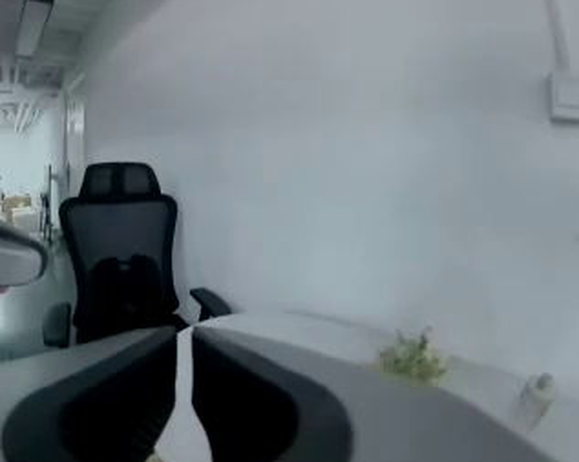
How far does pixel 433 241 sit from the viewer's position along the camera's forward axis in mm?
668

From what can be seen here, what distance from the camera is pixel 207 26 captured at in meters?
0.953

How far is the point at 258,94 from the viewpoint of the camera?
87.5 centimetres

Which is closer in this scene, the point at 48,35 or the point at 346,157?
the point at 346,157

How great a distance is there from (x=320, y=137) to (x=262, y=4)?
0.551 metres

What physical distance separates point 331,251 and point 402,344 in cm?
32.5

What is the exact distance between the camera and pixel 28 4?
32.90 inches

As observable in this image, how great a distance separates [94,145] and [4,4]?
1508 mm

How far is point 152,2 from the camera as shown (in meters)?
1.158

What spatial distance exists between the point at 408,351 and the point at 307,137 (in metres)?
0.599

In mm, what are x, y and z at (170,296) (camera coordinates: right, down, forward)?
(-531, 320, 1190)

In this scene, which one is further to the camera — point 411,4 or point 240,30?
point 240,30

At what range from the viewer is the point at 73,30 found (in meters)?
1.706

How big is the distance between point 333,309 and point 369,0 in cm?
86.3

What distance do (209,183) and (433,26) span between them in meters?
0.912

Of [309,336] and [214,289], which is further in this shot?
[214,289]

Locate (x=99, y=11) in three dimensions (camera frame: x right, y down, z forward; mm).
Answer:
(-1564, -1974, 1578)

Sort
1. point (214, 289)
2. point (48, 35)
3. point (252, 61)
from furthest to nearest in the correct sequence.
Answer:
point (48, 35) → point (214, 289) → point (252, 61)

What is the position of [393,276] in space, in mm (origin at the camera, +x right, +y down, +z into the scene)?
(267, 117, 732)

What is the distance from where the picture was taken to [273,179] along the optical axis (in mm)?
901

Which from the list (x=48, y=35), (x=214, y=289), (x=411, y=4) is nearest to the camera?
(x=411, y=4)

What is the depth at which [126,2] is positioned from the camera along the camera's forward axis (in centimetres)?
132.9

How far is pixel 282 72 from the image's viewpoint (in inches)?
31.99
